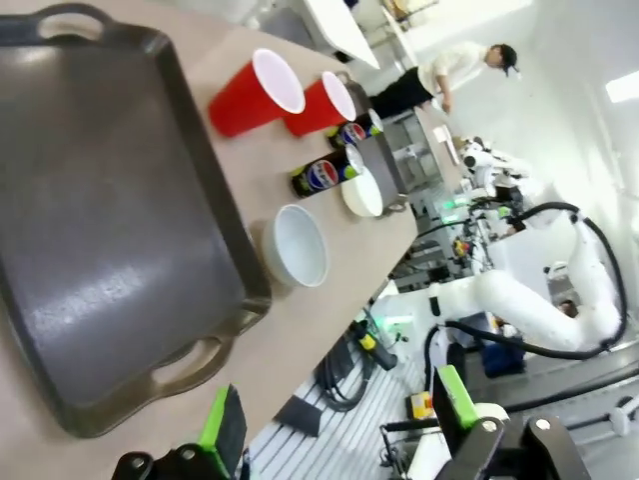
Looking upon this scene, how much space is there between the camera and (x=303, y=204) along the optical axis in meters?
0.59

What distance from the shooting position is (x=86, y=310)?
262 millimetres

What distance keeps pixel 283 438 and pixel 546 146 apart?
472.5 centimetres

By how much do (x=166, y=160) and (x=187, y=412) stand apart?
0.27 m

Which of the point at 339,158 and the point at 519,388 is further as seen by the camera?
the point at 519,388

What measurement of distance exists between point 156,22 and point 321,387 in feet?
2.44

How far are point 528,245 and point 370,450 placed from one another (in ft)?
7.93

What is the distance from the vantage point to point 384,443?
0.85 metres

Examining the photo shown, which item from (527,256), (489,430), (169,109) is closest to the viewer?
(489,430)

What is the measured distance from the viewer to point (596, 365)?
9.281ft

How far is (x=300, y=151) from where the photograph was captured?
24.80 inches

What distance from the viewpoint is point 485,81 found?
396.9cm

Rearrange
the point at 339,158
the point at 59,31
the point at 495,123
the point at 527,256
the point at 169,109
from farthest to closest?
1. the point at 495,123
2. the point at 527,256
3. the point at 339,158
4. the point at 169,109
5. the point at 59,31

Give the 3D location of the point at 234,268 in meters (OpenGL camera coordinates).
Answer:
(-0.092, -0.024, -0.423)

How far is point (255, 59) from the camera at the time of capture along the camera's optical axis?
39.4cm

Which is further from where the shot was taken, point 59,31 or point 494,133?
point 494,133

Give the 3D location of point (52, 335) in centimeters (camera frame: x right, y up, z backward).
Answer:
(-20.5, -6.9, -22.9)

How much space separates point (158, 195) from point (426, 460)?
962mm

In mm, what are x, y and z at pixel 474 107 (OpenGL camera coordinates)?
(2106, 1814, -4128)

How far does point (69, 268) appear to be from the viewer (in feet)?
0.84

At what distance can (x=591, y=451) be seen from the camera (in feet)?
6.45

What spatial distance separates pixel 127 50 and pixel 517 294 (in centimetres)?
103.5

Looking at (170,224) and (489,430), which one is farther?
(170,224)
